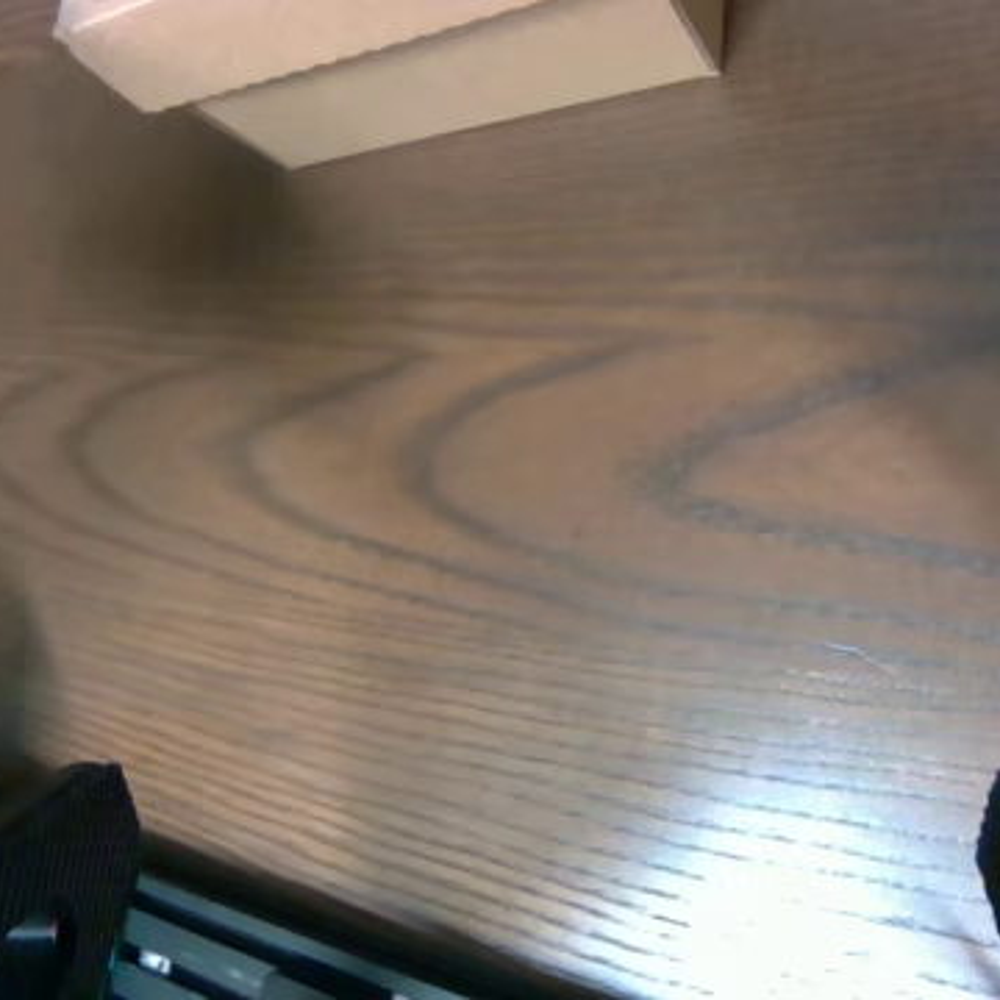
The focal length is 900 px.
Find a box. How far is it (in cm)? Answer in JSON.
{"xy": [331, 79], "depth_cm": 30.3}
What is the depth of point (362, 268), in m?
0.357
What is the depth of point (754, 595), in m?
0.265
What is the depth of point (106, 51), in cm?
28.7
